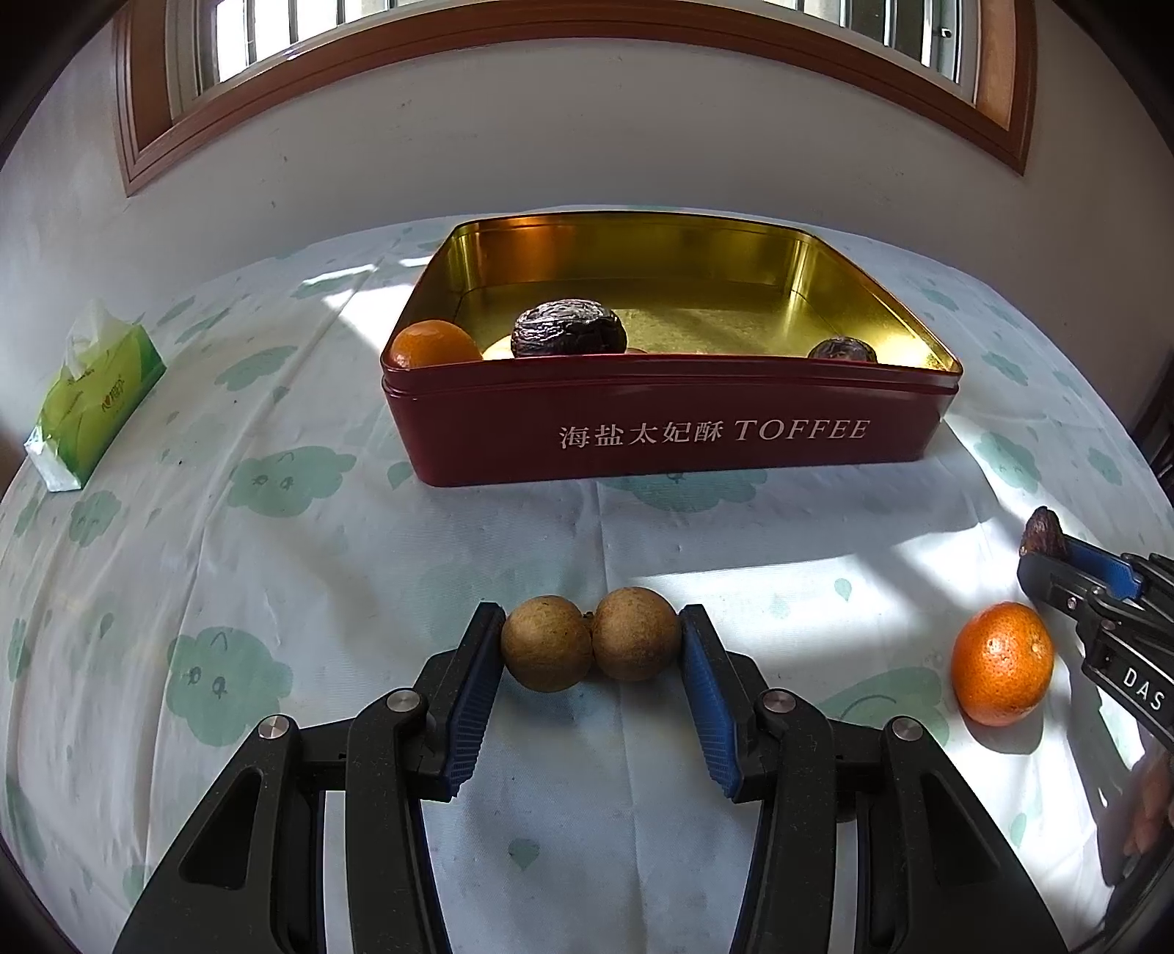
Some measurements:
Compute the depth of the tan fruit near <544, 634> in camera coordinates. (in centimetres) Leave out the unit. 10.4
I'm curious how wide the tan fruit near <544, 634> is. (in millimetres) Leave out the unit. 22
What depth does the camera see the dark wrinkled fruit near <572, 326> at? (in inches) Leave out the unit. 5.1
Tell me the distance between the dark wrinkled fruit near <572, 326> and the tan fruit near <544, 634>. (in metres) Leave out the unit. 0.088
